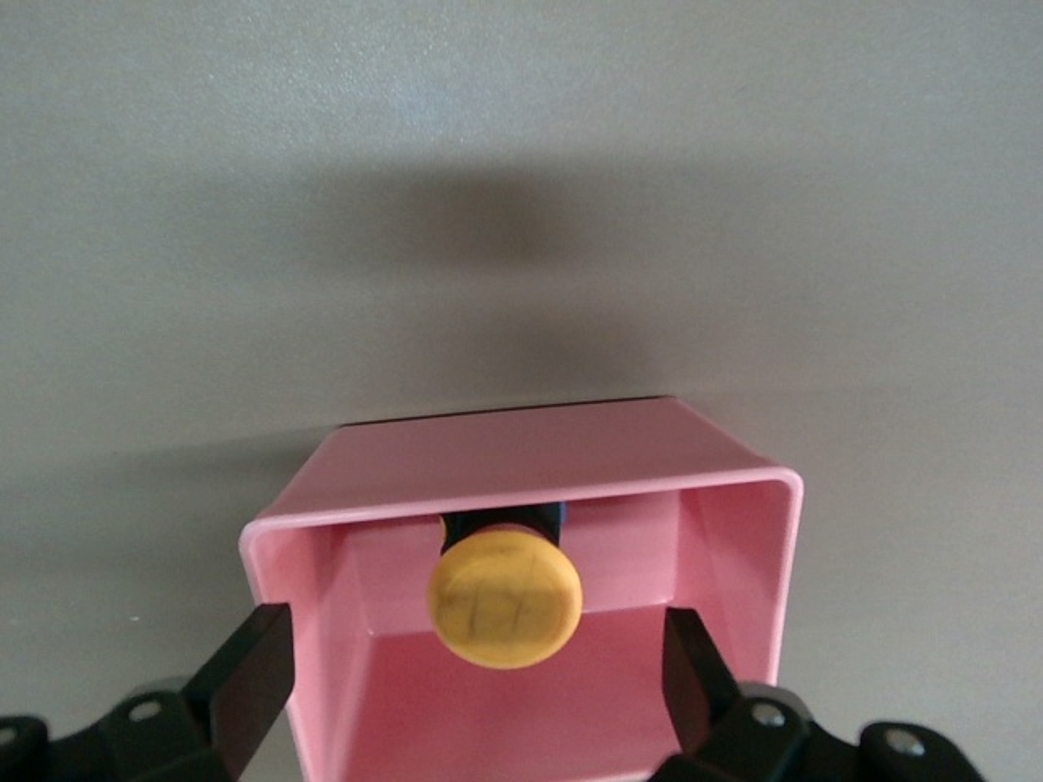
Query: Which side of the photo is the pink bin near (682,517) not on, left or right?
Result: left
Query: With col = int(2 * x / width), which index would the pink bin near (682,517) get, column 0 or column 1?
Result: column 1
